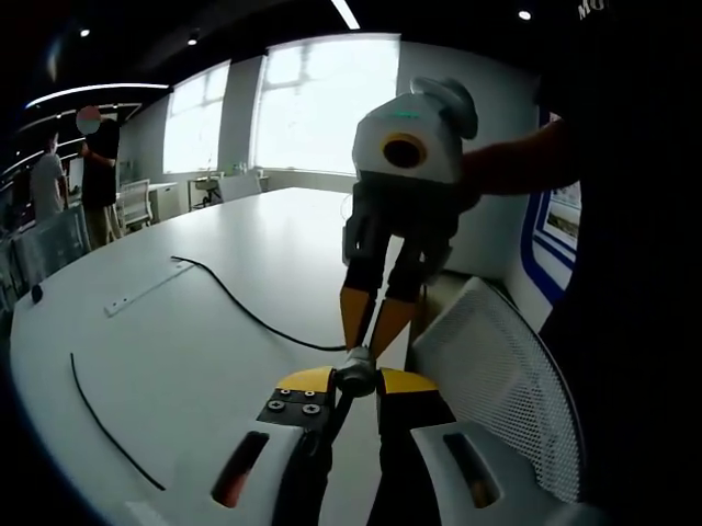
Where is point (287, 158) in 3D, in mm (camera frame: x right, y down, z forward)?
(-800, -1288, 2492)

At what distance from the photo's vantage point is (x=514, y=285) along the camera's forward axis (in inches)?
73.90

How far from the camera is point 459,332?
285 millimetres

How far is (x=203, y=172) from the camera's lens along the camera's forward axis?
2.834 m

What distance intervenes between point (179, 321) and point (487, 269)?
2.581 metres

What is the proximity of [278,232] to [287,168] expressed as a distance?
2043mm

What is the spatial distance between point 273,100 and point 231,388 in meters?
3.101

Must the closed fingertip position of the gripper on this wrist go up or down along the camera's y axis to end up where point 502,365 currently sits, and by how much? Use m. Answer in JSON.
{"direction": "down", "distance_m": 0.049}

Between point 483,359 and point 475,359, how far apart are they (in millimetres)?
13

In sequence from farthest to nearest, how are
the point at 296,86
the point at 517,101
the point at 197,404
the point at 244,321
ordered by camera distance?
the point at 296,86 → the point at 517,101 → the point at 244,321 → the point at 197,404

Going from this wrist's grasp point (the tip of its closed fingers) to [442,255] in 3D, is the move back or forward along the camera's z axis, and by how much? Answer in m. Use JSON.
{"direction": "forward", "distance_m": 0.040}

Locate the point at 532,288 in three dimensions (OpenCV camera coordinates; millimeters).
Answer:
(1517, 199, 1542)

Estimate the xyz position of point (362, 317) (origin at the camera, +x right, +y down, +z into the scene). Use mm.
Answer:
(5, 35, 154)

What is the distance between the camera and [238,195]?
57.77 inches

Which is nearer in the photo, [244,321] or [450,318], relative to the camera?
[450,318]

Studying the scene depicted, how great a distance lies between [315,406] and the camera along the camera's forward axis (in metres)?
0.075

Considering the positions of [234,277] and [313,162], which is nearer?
[234,277]

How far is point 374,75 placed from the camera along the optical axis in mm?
1867

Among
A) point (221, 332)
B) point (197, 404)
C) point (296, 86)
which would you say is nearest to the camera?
point (197, 404)

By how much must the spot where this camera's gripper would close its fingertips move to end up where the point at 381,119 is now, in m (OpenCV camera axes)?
(0.012, -0.144, 0.001)

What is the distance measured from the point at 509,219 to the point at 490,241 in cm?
30.9

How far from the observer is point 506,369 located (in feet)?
0.612

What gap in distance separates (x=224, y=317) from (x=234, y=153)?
304.5 cm

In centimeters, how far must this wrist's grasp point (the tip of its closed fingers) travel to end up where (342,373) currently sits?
1.7

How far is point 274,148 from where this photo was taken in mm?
2482

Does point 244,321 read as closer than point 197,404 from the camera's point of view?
No

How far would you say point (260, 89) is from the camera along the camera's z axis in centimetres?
218.6
